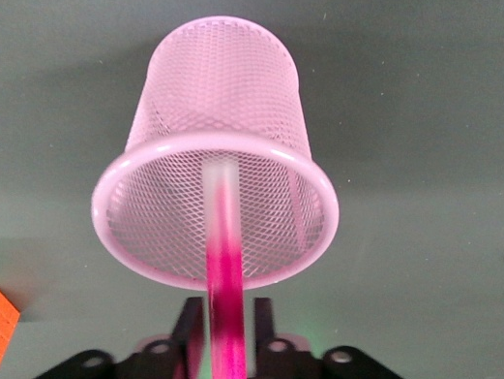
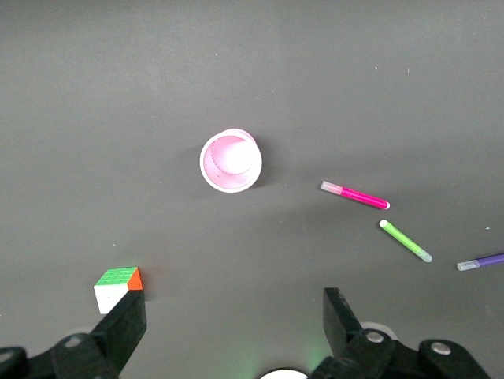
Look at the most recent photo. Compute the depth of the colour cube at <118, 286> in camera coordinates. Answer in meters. 0.547
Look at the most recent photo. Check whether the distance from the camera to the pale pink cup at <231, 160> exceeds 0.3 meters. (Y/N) Y
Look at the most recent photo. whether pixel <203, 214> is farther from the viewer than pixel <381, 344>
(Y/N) Y
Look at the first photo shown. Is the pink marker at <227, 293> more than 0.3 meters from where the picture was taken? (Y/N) N
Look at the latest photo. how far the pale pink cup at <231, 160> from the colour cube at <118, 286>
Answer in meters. 0.303
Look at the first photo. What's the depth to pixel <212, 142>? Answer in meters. 0.112
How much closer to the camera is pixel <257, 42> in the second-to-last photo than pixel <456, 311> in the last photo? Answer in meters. 0.467
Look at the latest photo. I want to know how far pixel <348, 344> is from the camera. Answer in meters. 0.104
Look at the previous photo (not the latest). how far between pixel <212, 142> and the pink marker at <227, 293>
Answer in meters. 0.061
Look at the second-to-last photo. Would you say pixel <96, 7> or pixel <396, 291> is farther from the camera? pixel <396, 291>
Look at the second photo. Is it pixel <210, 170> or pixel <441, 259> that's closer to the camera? pixel <210, 170>
